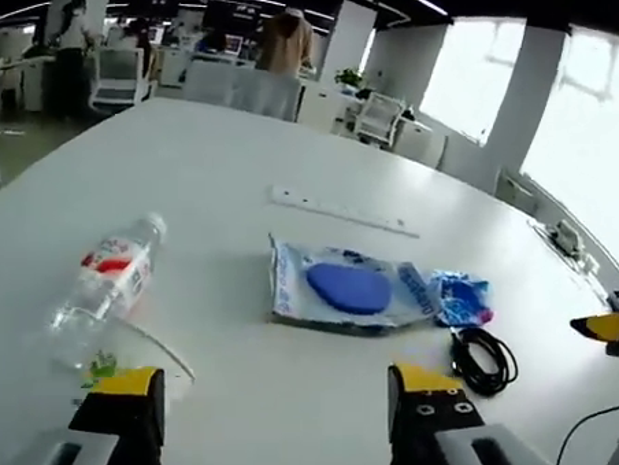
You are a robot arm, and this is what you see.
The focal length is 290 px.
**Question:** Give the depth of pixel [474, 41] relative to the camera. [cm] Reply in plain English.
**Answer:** Along the camera's viewing axis, pixel [474, 41] is 283.5 centimeters out.

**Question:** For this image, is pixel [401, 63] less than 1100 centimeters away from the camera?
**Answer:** yep

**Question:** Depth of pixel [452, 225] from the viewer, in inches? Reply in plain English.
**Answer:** The distance from the camera to pixel [452, 225] is 25.5 inches.

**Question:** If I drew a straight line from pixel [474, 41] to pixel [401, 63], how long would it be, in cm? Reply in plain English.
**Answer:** Straight-line distance, pixel [474, 41] to pixel [401, 63]: 180.9 centimeters.

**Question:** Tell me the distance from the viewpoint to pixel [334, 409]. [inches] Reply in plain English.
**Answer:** From the lens, pixel [334, 409] is about 8.2 inches away.

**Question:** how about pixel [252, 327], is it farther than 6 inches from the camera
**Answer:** yep

